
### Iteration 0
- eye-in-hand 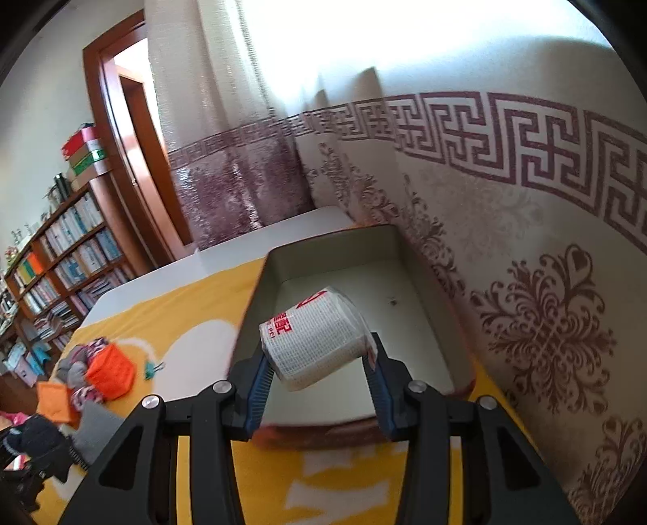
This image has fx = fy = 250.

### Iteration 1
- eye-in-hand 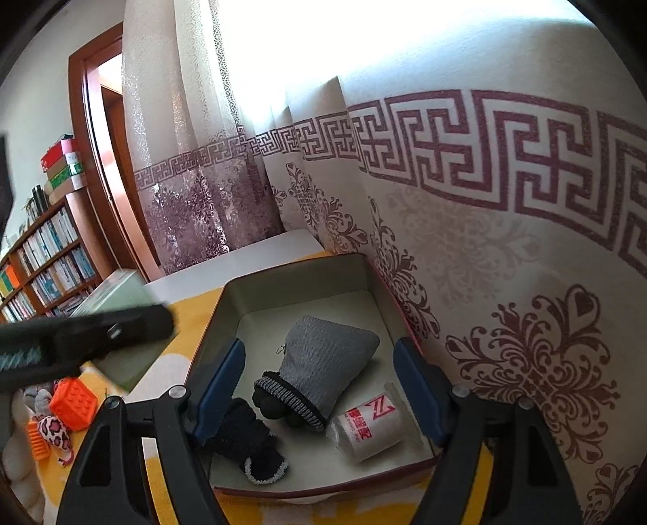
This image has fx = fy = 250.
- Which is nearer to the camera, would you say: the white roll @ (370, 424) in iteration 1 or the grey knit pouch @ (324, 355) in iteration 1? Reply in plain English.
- The white roll, I think.
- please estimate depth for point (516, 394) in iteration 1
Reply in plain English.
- I'd say 10.9 cm.
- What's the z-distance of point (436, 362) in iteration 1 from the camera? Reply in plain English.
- It's about 16.3 cm away.
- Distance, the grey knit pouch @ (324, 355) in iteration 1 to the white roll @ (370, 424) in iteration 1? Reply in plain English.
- Just about 6.4 cm.
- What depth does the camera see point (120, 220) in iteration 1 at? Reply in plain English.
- Looks like 111.5 cm.
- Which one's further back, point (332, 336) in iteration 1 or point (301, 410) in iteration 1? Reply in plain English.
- Point (332, 336) in iteration 1 is the more distant one.
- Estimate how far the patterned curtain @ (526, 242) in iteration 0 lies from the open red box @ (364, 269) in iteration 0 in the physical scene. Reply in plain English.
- They're about 23.2 cm apart.
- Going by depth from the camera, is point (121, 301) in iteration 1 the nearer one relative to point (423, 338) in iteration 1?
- Yes
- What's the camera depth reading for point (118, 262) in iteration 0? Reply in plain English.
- Its depth is about 113.0 cm.
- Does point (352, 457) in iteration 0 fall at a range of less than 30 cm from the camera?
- Yes
